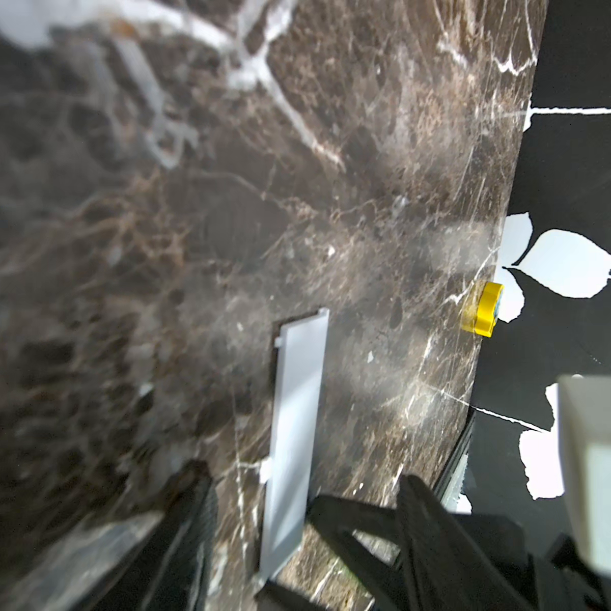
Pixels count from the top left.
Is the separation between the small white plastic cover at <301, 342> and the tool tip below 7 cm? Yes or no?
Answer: yes
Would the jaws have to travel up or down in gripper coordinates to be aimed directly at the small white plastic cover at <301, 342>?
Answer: up
